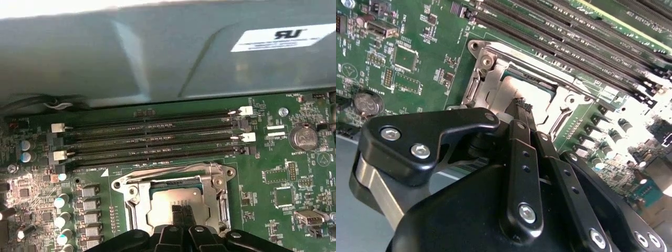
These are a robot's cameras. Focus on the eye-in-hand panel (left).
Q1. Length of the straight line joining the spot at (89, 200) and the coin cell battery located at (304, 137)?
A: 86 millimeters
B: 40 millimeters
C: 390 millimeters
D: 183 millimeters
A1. D: 183 millimeters

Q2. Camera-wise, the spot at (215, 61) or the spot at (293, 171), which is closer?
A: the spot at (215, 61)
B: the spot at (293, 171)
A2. A: the spot at (215, 61)

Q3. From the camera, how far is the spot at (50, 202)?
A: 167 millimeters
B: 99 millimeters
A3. A: 167 millimeters

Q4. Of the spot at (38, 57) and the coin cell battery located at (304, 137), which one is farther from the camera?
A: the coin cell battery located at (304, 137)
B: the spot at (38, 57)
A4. A: the coin cell battery located at (304, 137)

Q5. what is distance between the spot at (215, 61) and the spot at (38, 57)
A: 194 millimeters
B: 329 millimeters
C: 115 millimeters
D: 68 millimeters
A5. D: 68 millimeters

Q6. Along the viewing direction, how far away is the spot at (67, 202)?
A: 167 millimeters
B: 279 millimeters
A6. A: 167 millimeters

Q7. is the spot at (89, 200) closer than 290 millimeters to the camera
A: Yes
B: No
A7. A: Yes

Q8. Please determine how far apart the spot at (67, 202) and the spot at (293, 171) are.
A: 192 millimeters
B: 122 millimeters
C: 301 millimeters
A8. A: 192 millimeters

